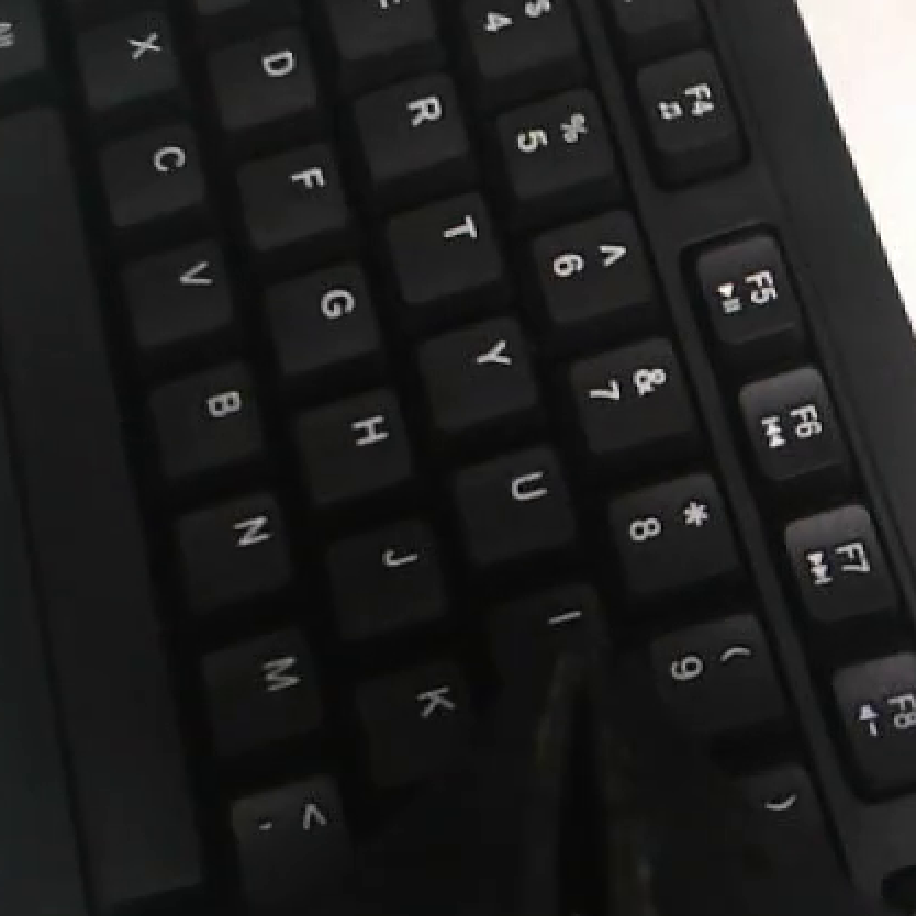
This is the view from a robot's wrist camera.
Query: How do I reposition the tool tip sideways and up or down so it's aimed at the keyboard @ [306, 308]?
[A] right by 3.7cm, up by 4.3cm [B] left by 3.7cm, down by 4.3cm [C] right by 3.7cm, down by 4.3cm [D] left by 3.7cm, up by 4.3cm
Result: D
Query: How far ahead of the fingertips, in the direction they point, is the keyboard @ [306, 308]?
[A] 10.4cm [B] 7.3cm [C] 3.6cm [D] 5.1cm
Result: D
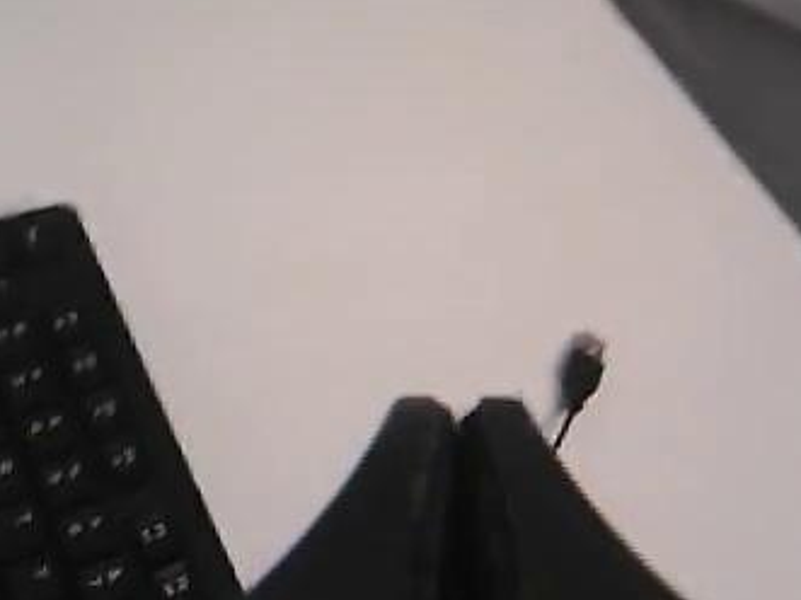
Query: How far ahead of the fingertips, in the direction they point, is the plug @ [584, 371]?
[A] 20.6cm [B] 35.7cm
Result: B
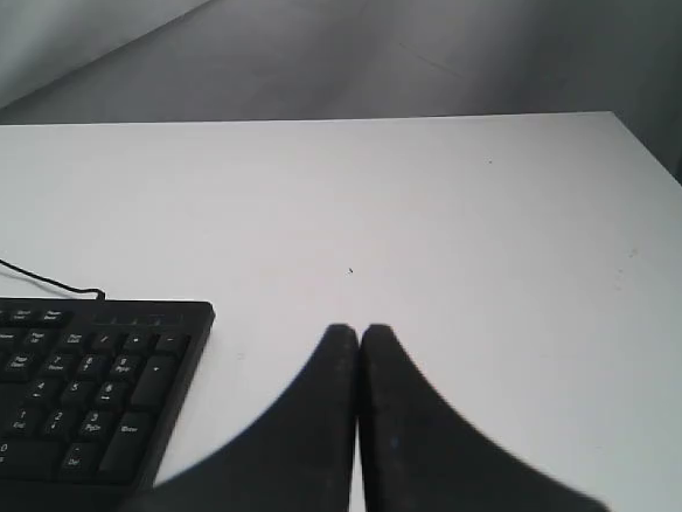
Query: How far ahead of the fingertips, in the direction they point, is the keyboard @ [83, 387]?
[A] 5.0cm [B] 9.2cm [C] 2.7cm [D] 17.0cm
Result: D
